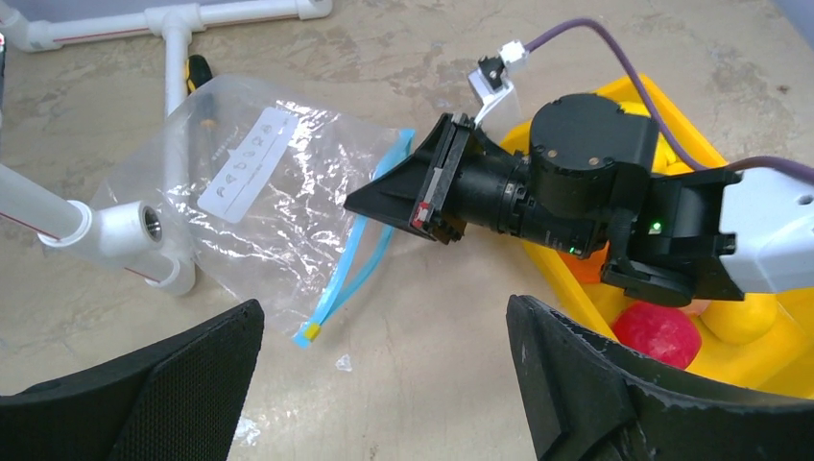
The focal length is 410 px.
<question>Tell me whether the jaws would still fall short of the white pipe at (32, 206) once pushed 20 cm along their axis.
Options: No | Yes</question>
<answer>No</answer>
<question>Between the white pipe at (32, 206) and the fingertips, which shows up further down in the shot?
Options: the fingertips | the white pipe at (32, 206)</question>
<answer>the fingertips</answer>
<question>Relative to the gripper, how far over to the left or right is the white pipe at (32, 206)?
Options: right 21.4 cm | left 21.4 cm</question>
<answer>left 21.4 cm</answer>
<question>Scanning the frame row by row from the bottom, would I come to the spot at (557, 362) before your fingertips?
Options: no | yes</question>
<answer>yes</answer>
